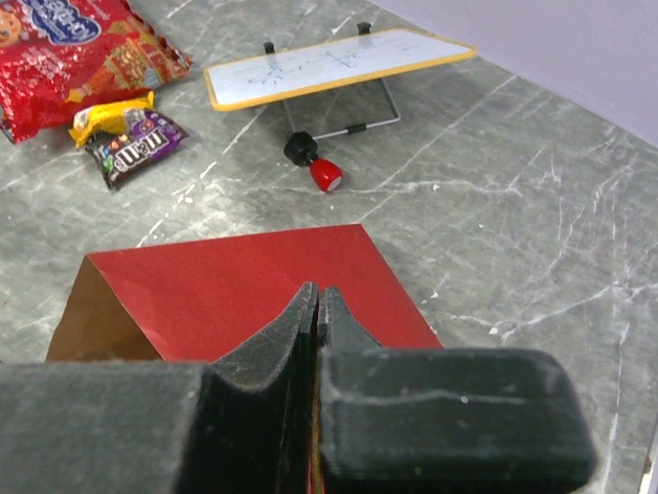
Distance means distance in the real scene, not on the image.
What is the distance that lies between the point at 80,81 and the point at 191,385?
0.59m

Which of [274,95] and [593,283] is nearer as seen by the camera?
[274,95]

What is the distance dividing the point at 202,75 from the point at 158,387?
2.059 feet

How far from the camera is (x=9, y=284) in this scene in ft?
1.51

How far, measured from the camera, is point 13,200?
499mm

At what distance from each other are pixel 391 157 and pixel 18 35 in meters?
0.49

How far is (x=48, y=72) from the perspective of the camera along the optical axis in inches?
19.15

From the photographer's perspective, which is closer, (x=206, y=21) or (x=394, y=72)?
(x=394, y=72)

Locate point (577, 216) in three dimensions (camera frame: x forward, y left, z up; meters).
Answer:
(0.533, -0.330, 0.041)

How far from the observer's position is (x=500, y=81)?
616 mm

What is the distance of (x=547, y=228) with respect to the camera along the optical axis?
0.52 m

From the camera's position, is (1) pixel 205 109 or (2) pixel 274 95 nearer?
(2) pixel 274 95

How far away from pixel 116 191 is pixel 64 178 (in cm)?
6.9

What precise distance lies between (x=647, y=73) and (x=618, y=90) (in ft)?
0.13

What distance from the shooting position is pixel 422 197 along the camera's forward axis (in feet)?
1.74

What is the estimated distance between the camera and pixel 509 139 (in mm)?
574

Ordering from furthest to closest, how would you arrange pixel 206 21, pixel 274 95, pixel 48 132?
pixel 206 21
pixel 48 132
pixel 274 95

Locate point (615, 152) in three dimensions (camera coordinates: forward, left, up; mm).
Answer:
(577, -414, 137)

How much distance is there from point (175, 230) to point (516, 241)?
1.385 feet

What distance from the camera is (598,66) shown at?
55.3 cm

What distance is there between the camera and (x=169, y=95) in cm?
57.0

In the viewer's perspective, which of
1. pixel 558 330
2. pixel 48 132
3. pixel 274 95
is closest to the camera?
pixel 274 95

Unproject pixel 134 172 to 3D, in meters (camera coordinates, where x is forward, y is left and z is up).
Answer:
(0.518, 0.244, 0.094)
